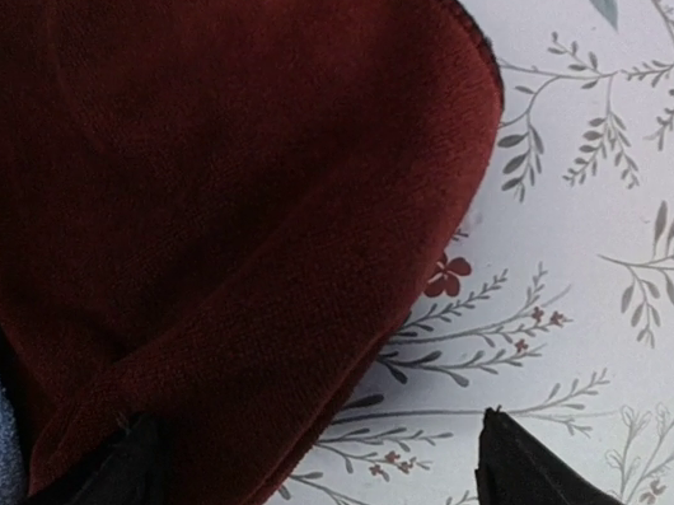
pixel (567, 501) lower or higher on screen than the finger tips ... lower
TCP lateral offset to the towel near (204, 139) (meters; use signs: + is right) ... -0.030
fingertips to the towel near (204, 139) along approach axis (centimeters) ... 4.4
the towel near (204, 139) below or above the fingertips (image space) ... above
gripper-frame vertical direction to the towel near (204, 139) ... up
